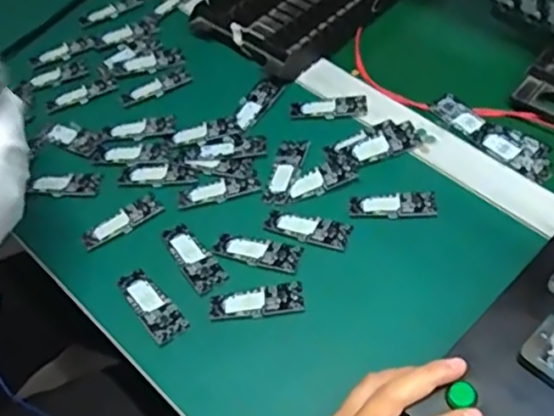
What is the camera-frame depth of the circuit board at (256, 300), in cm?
48.7
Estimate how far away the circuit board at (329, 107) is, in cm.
59.7
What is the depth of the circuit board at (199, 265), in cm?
51.3
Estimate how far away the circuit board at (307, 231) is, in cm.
52.2
